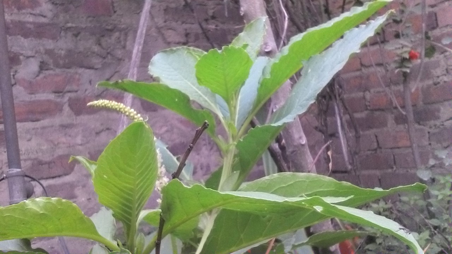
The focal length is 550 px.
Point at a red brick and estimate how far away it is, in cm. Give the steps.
Position in the image: (51, 83)
Edges: (17, 84), (79, 81)
Size in the image = √((79 - 17)² + (84 - 81)²) = 62 px
Physical size ≈ 22.0 cm
Depth = focal length × physical size / size in the image = 550 × 22.0 / 62 = 195.2 cm
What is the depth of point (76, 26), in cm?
200.2
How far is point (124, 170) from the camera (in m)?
0.910
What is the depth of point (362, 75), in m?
2.580
